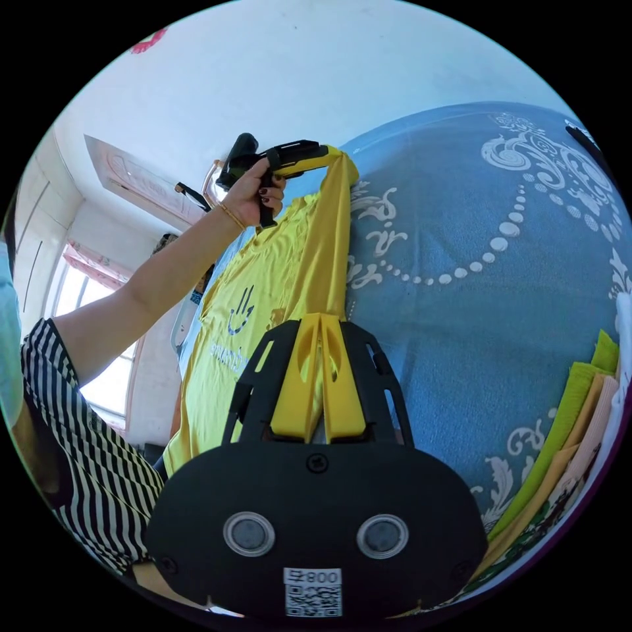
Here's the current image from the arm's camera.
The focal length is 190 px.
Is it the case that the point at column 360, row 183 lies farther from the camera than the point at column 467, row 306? yes
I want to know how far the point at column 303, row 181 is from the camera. around 64.7 centimeters
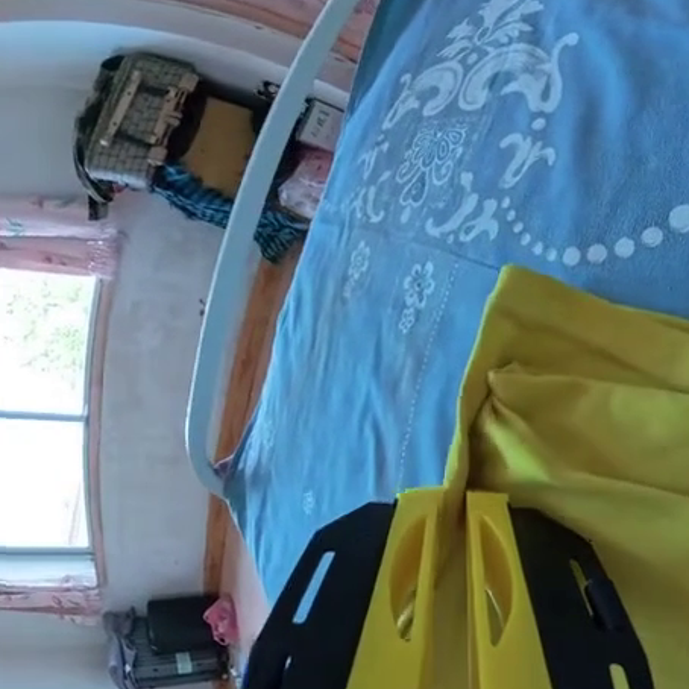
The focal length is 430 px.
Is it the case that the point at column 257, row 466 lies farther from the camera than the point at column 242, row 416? no
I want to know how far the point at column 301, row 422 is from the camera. around 59.4 centimeters
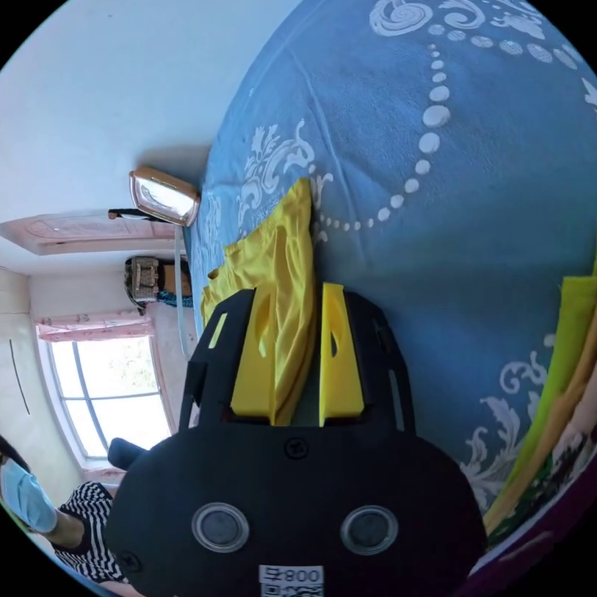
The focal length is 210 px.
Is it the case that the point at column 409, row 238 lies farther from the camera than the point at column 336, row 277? no
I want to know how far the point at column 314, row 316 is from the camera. around 24.6 centimeters
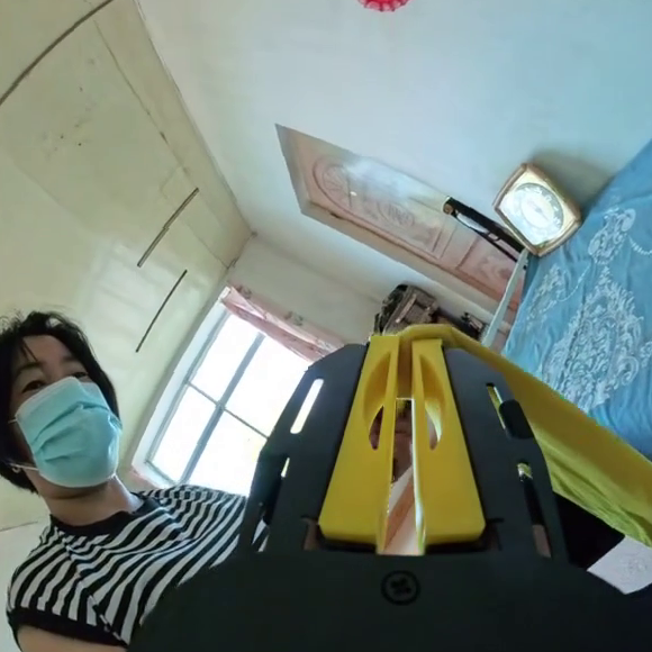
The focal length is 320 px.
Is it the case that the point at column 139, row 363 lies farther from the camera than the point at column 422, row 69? yes
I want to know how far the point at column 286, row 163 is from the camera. around 284.7 centimeters
